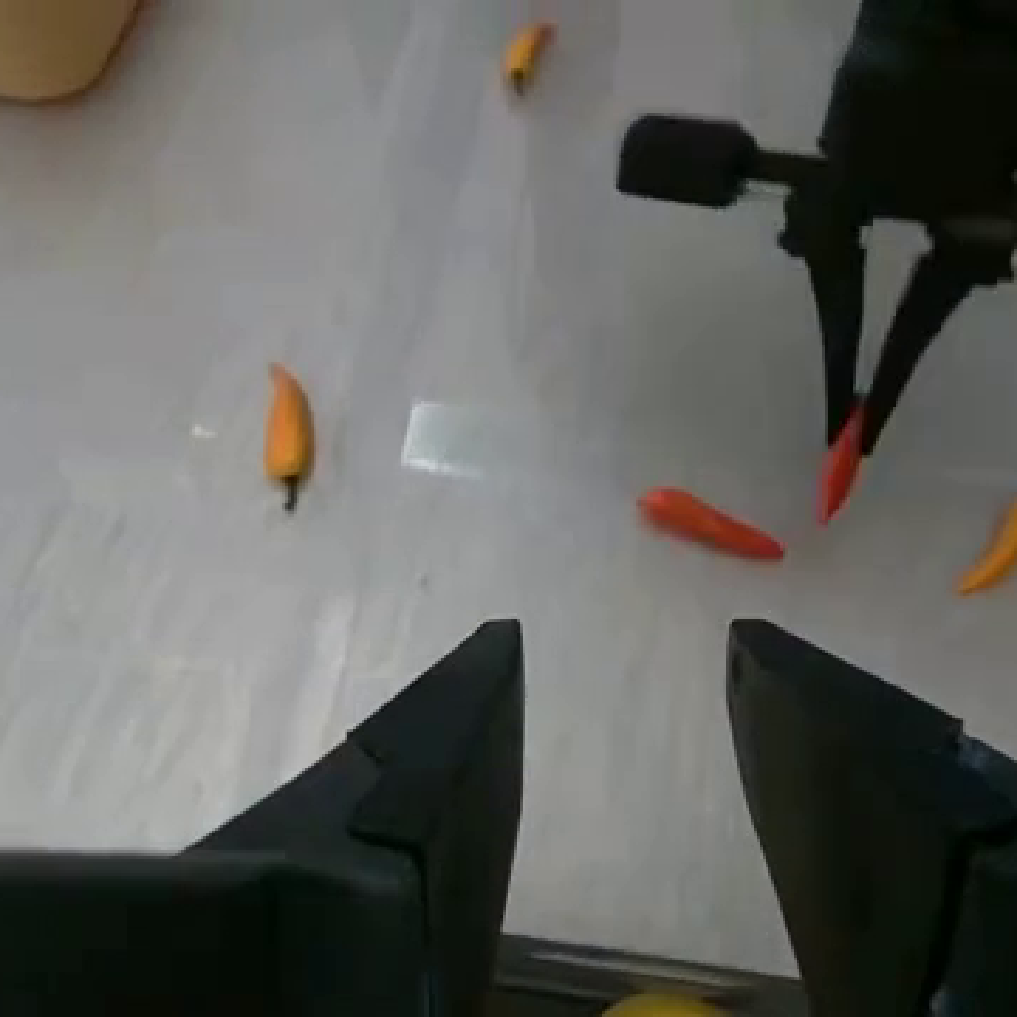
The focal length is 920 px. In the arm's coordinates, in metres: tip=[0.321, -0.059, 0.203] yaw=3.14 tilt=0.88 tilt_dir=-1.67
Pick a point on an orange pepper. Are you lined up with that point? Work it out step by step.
Orange pepper: at (1007, 538)
Going straight down, the gripper lands at: (501, 906)
Gap right in the picture ≈ 0.190 m
Gap up in the picture ≈ 0.130 m
Picture right, in the arm's axes = (cos(yaw), sin(yaw)) = (cos(3.14), sin(3.14)) = (-1.000, 0.002)
Picture up, in the arm's axes = (-sin(yaw), cos(yaw)) = (-0.002, -1.000)
Move = gap right × picture right + gap up × picture up = 0.190 × (-1.000, 0.002) + 0.130 × (-0.002, -1.000) = (-0.190, -0.130) m
Target = tip + move = (0.321, -0.059) + (-0.190, -0.130) = (0.131, -0.189) m
Distance to move = √((-0.190)² + (-0.130)²) = 0.230 m
Lined up (within 0.02 m)? 0.230 ≥ 0.02, so no
